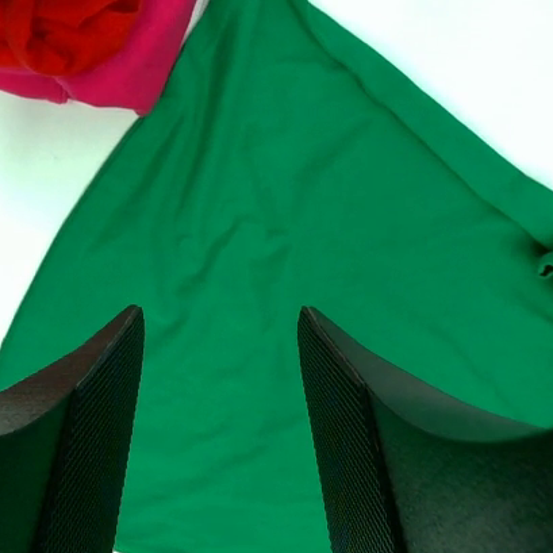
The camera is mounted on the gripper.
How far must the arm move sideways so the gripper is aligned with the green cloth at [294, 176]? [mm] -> Maybe 53 mm to the right.
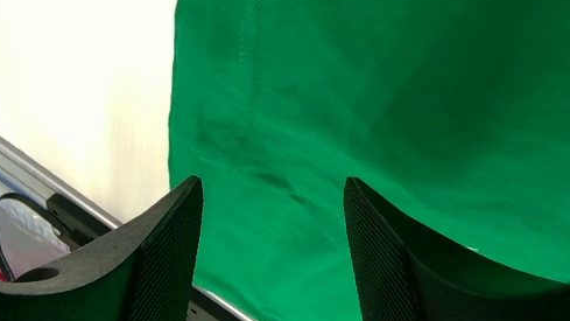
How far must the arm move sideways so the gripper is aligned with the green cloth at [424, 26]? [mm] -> Maybe 43 mm to the right.
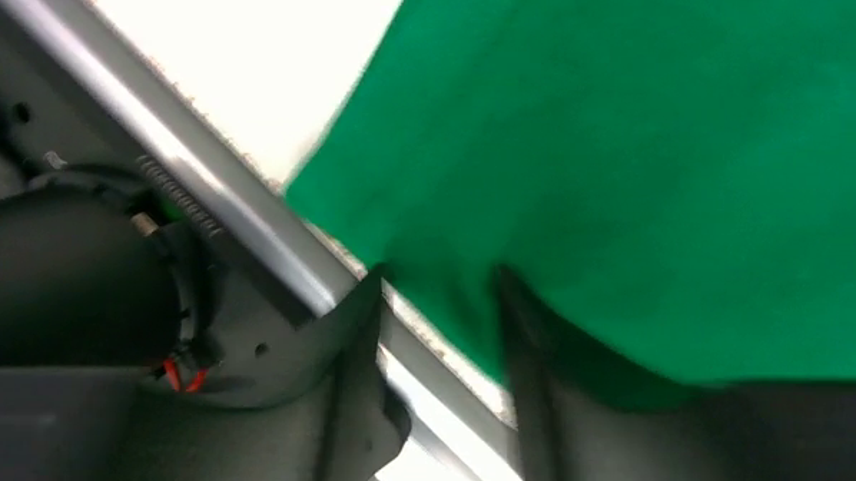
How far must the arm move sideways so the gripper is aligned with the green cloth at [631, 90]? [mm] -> Maybe 44 mm to the right.
